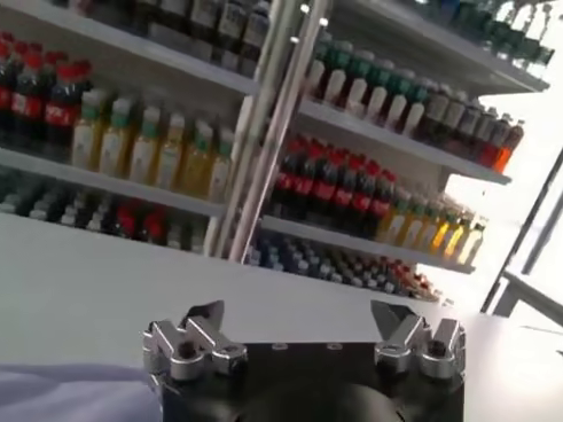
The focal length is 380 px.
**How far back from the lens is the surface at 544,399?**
~0.52m

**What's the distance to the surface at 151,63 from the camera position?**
~1.26m

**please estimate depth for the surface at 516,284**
~1.24m

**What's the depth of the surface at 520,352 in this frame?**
~0.65m

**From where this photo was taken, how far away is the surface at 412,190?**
~1.33m

